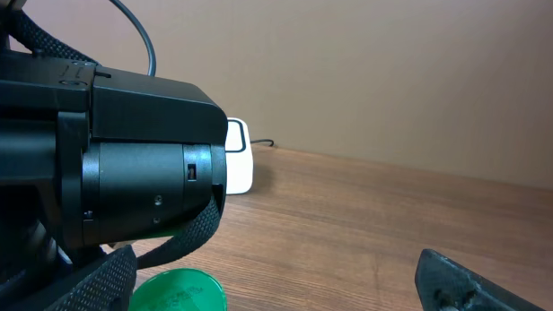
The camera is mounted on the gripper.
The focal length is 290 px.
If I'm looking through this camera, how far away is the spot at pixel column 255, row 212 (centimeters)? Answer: Approximately 42.5 centimeters.
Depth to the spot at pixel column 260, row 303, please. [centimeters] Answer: Estimated at 29.0 centimeters.
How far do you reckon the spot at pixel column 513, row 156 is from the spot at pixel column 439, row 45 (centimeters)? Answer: Close to 26.9 centimeters.
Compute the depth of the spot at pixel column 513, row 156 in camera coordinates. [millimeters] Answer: The spot at pixel column 513, row 156 sits about 563 millimeters away.
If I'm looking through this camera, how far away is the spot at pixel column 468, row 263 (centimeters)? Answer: It's 36.8 centimeters away.
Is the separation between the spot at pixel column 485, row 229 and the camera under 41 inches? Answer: Yes.
